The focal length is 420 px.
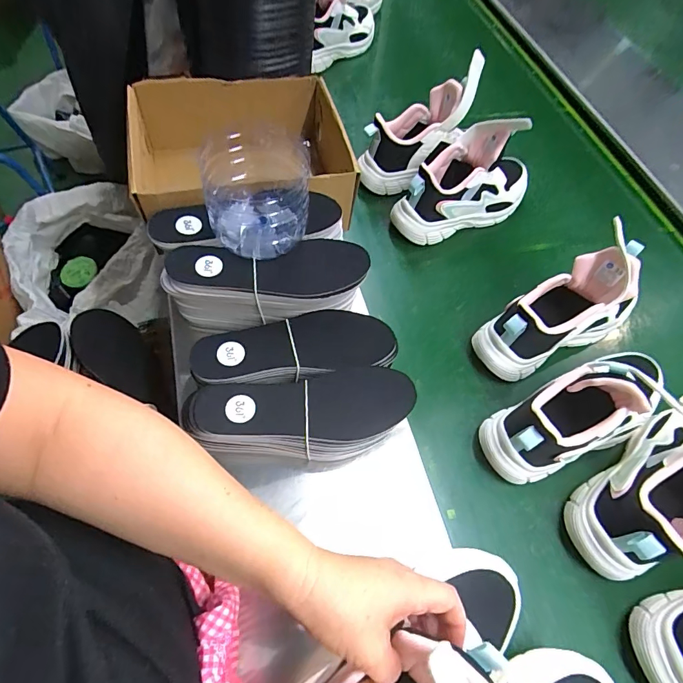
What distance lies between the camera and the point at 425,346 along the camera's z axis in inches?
21.20

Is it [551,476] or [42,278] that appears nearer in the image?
[551,476]

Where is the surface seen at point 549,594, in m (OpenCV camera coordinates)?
(0.205, 0.250, 0.413)

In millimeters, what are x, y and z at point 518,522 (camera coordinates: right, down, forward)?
(189, 194, 448)

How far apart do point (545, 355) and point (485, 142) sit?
30.7 centimetres

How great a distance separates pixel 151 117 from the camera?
0.594 metres

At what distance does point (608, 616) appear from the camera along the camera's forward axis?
409mm

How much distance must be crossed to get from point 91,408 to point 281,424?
174 mm

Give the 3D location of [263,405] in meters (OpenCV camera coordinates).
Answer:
(-0.075, 0.061, 0.404)

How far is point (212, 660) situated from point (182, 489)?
4.71 inches

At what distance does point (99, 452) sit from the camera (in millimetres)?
236

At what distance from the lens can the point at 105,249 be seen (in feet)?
3.920

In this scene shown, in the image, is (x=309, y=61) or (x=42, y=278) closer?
(x=309, y=61)

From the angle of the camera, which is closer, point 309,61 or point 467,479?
point 467,479

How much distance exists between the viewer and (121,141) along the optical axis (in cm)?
107.8

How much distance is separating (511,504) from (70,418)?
0.425 meters

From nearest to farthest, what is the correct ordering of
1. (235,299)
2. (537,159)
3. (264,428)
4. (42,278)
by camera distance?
(264,428) → (235,299) → (537,159) → (42,278)

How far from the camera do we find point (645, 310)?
0.780m

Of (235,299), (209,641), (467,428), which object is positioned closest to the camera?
(209,641)

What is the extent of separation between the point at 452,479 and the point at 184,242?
1.283ft

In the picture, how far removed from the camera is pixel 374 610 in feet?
0.823

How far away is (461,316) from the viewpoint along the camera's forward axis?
22.69 inches

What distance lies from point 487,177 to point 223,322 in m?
0.412
